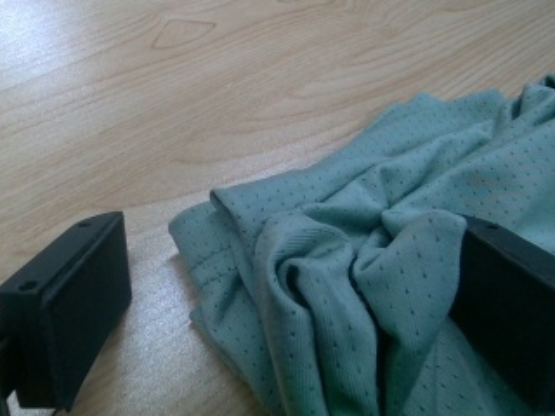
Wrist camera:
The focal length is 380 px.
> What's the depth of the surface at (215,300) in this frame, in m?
Approximately 0.080 meters.
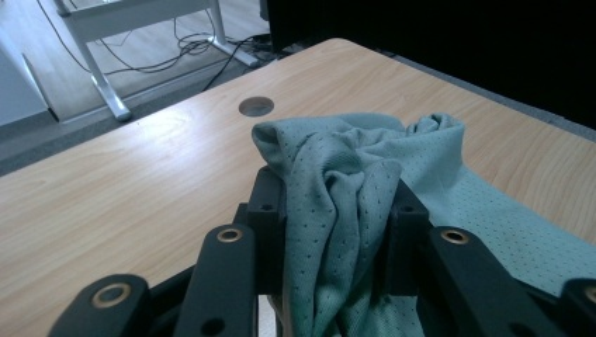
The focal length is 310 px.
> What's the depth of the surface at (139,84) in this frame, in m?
Approximately 1.718 meters.
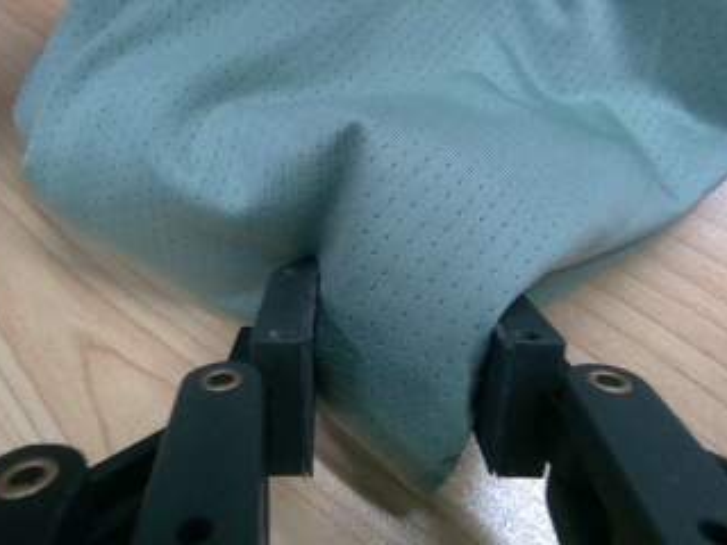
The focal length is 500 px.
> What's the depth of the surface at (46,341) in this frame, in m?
Approximately 0.110 meters.
